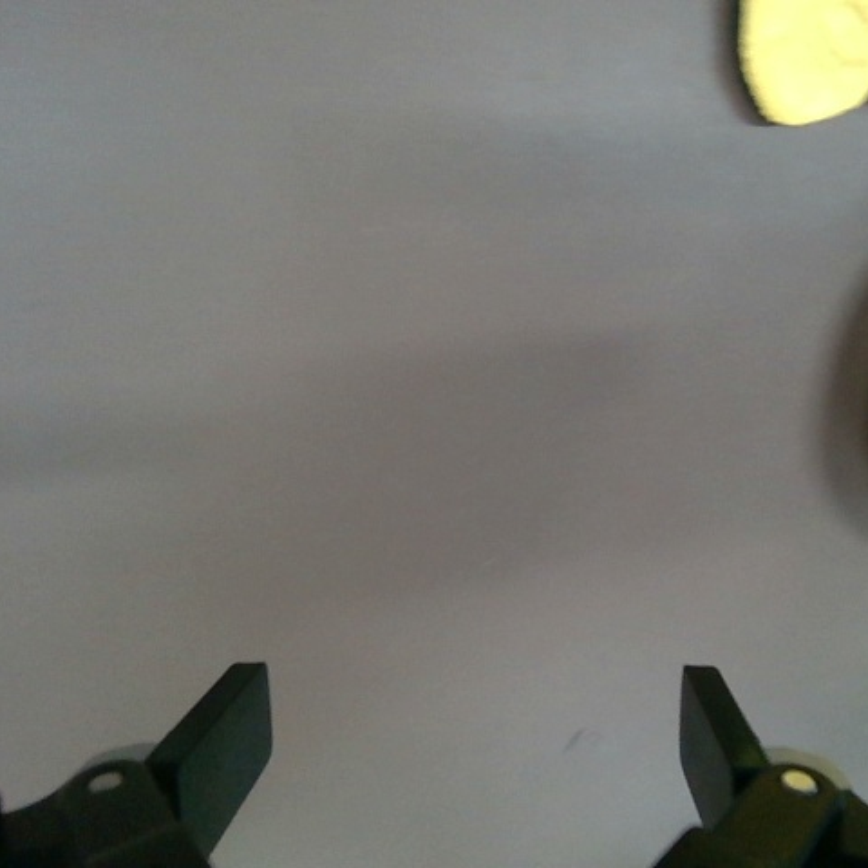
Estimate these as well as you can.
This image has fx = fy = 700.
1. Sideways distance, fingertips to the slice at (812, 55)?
15.7 centimeters right
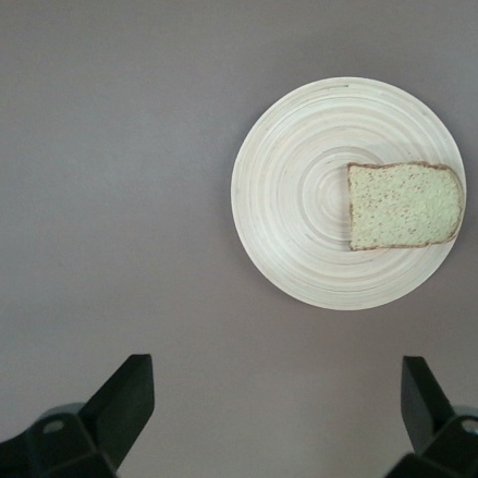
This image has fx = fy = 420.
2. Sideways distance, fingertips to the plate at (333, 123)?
4.8 centimeters right
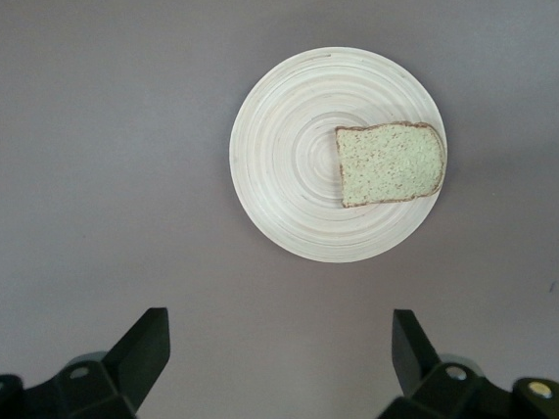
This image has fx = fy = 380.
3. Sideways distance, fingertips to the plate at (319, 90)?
3.1 centimeters right
